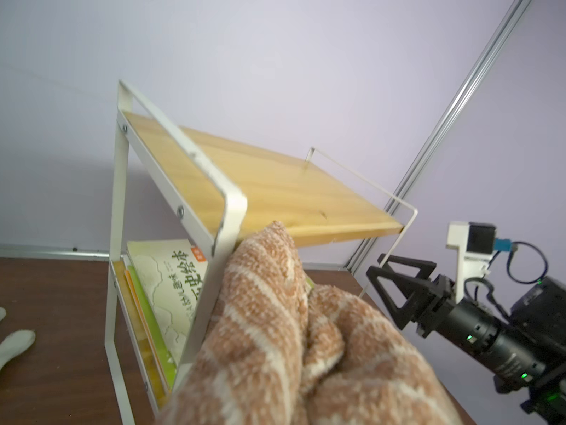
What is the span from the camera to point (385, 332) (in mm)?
69

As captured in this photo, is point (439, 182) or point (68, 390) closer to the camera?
point (68, 390)

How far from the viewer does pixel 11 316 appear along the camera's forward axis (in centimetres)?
35.6

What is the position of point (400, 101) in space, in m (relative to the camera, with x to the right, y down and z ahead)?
(0.321, -0.282, 0.650)

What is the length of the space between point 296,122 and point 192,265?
1.301ft

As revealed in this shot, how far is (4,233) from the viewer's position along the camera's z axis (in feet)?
1.49

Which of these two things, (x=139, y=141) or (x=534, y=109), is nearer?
(x=139, y=141)

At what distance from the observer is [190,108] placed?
474 millimetres

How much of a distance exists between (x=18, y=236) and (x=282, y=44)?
24.50 inches

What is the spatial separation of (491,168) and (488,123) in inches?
4.64

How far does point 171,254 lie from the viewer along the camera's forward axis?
0.33 metres

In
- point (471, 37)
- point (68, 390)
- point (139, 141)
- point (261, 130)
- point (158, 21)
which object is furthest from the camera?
point (471, 37)

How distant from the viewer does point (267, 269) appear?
8.3 cm

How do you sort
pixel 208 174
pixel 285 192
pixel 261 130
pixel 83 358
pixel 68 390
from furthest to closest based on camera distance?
pixel 261 130 → pixel 83 358 → pixel 68 390 → pixel 285 192 → pixel 208 174

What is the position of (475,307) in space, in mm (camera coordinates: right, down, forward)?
(231, 107, 278)

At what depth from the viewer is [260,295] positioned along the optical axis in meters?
0.07

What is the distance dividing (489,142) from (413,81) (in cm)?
25.6

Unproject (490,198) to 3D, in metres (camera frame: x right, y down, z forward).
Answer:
(0.544, -0.035, 0.615)

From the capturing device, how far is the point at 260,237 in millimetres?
100

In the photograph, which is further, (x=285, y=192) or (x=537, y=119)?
(x=537, y=119)

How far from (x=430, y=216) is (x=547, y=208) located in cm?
24.6

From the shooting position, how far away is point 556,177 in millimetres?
524

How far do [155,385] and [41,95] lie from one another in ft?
1.49
